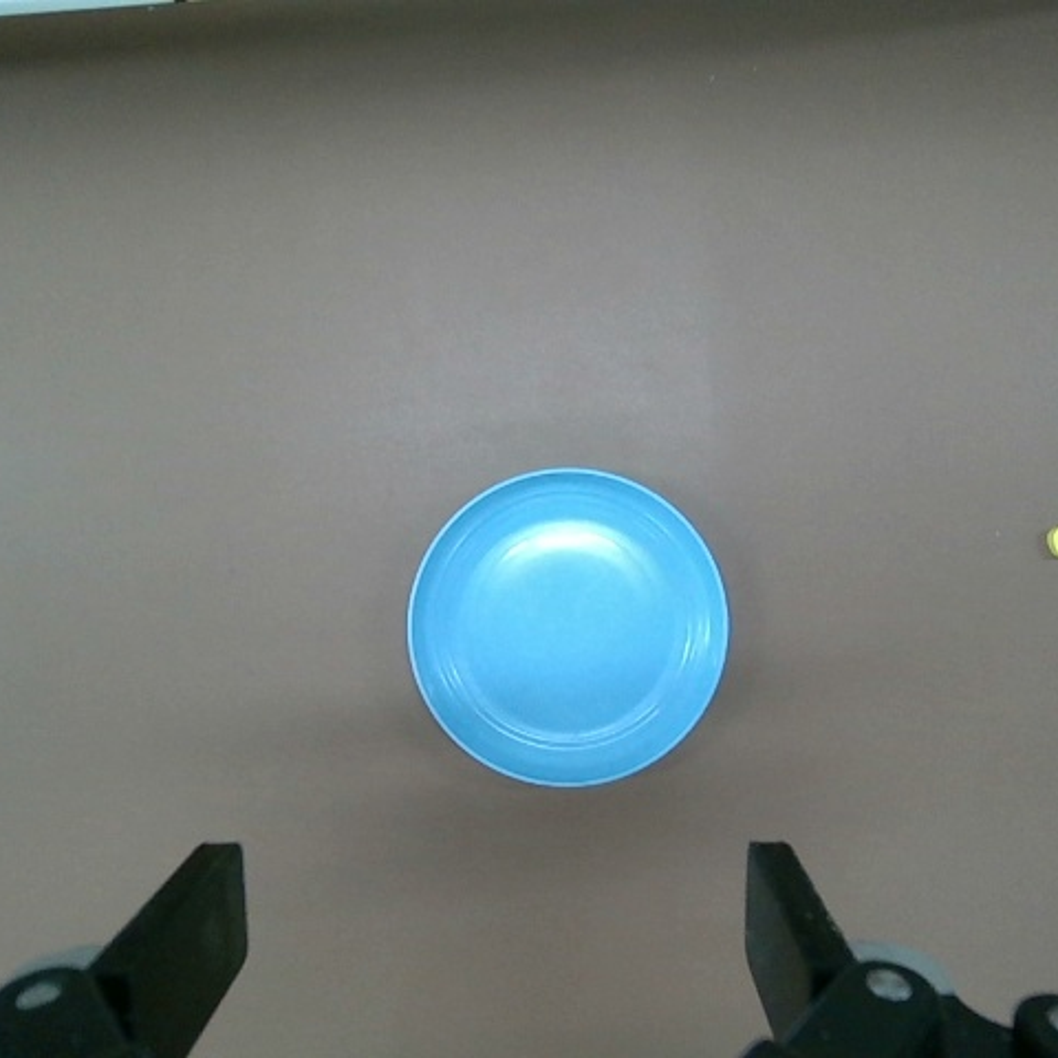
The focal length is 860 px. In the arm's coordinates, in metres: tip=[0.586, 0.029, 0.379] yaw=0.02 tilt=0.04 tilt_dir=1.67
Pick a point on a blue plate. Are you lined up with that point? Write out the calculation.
Blue plate: at (569, 627)
Where the gripper would land: (538, 608)
Gap right in the image ~ 0.020 m
Gap up in the image ~ -0.011 m
Image right, in the arm's axes = (cos(yaw), sin(yaw)) = (cos(0.02), sin(0.02)) = (1.000, 0.020)
Image up, in the arm's axes = (-sin(yaw), cos(yaw)) = (-0.020, 1.000)
Move = gap right * image right + gap up * image up = 0.020 * (1.000, 0.020) + (-0.011) * (-0.020, 1.000) = (0.020, -0.011) m
New position = tip + move = (0.586, 0.029) + (0.020, -0.011) = (0.606, 0.018) m
Distance to move = sqrt(0.020**2 + (-0.011)**2) = 0.023 m
Lined up (within 0.02 m)? 0.023 >= 0.02, so no
